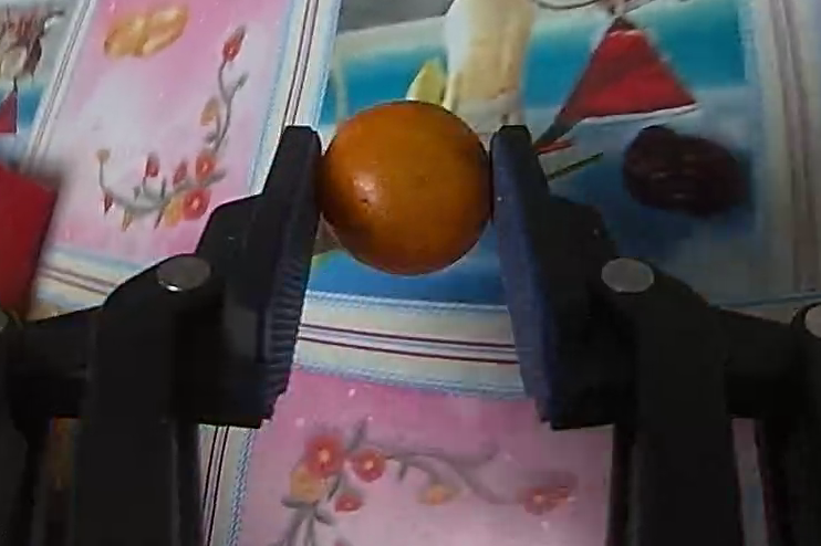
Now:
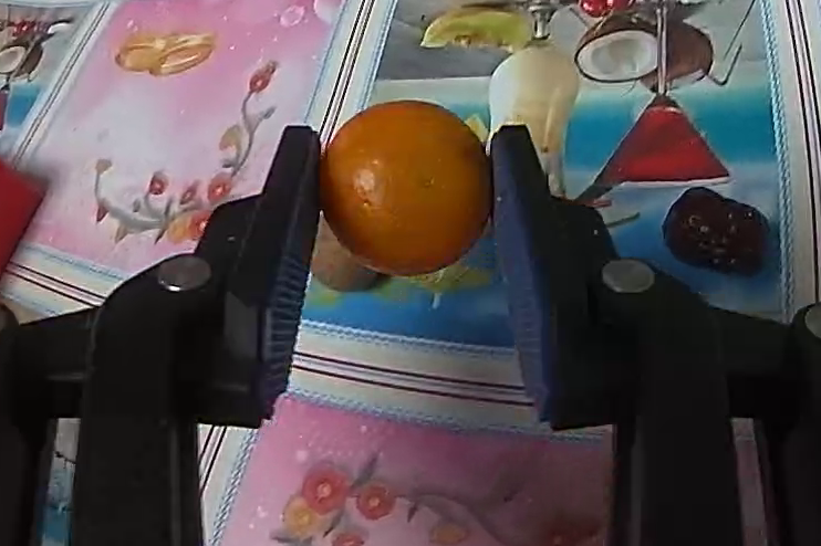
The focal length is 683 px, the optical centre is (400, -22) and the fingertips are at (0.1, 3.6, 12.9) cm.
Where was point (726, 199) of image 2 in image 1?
[694, 130]
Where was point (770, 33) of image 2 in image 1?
out of view
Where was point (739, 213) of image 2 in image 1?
[709, 145]
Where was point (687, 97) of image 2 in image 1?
[648, 17]
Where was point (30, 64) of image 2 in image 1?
[32, 64]
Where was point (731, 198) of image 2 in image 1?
[700, 128]
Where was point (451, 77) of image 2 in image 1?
[407, 22]
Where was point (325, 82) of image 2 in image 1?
[290, 42]
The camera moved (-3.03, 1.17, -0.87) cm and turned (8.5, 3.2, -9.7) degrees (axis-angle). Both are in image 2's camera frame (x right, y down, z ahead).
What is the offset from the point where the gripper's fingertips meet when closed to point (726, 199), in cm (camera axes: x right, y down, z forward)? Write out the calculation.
In image 1: (694, 130)
Lens distortion: too large to triangulate
Depth by eye ≈ 13.9 cm
Right of the camera ≈ 7.5 cm
Down from the camera ≈ 5.1 cm
From the fingertips = (right, down, depth) − fingertips = (7.5, 5.1, 13.9) − (0.1, 3.6, 12.9) = (7.4, 1.5, 1.0) cm
Between the fingers? no
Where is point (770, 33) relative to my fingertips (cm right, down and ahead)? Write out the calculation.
In image 1: out of view, so can't triangulate
Depth by eye ≈ 18.2 cm
Right of the camera ≈ 11.1 cm
Down from the camera ≈ 1.7 cm
From the fingertips = (right, down, depth) − fingertips = (11.1, 1.7, 18.2) − (0.1, 3.6, 12.9) = (11.0, -1.9, 5.3) cm
Between the fingers? no
